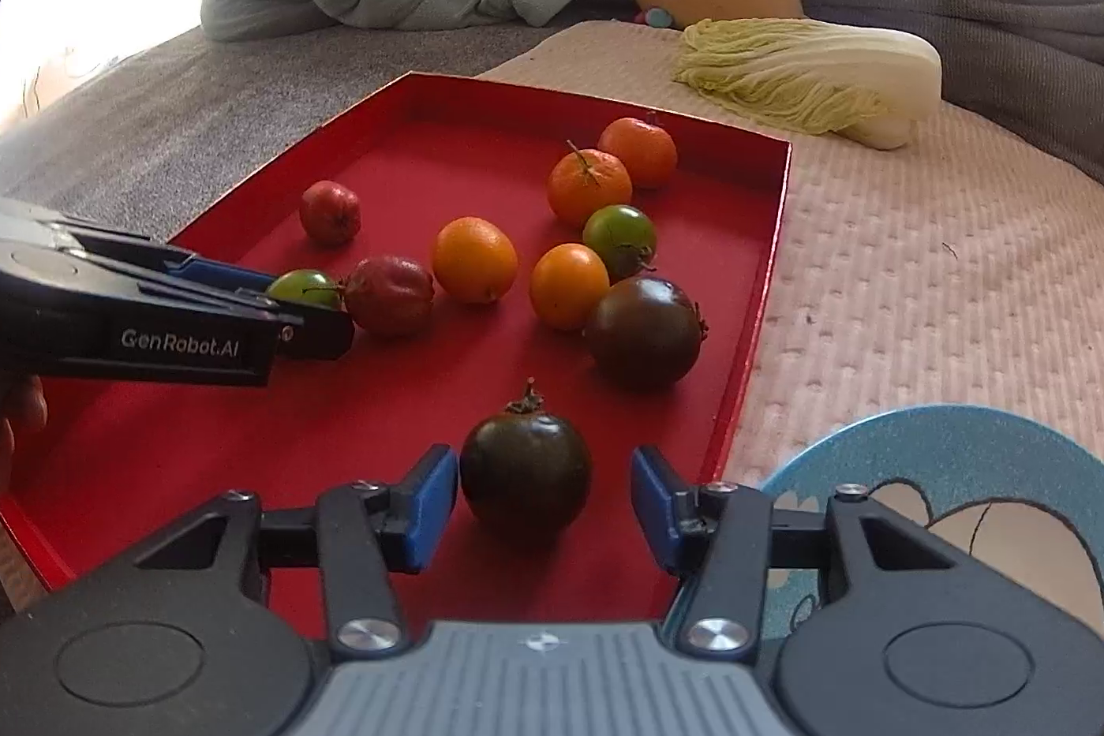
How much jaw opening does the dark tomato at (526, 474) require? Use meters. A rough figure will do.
Approx. 0.03 meters.
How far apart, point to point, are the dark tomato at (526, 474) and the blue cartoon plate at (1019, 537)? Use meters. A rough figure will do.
Approx. 0.16 meters.
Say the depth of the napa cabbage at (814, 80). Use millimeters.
Approx. 324 millimeters.
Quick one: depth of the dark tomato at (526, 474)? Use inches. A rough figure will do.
Approx. 5 inches.
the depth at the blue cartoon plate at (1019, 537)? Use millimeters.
Approx. 142 millimeters.
